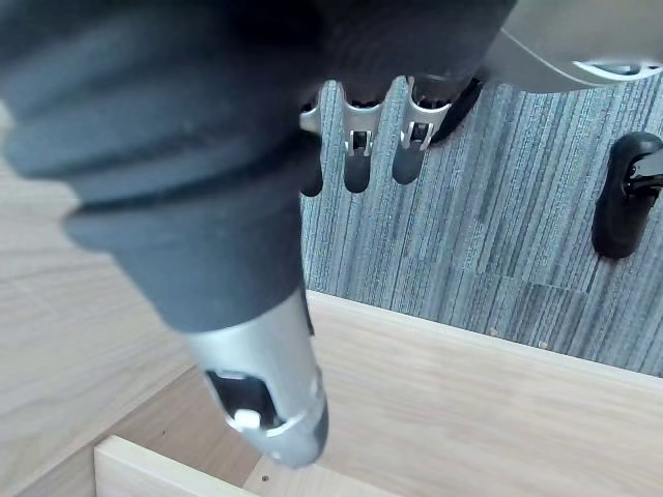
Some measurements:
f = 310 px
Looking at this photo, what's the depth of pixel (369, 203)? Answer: 59.1 cm.
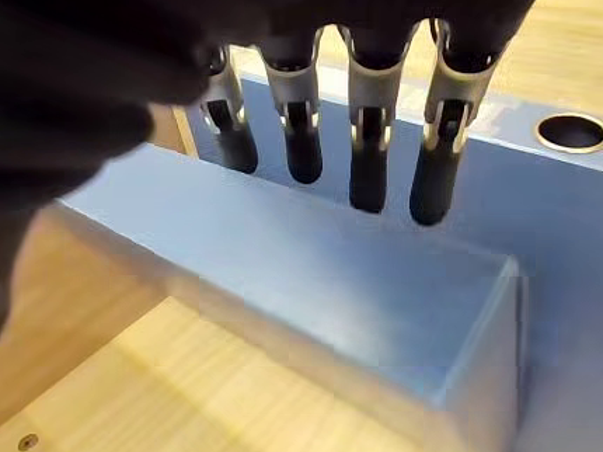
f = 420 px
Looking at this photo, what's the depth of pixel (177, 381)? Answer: 37.5 cm.
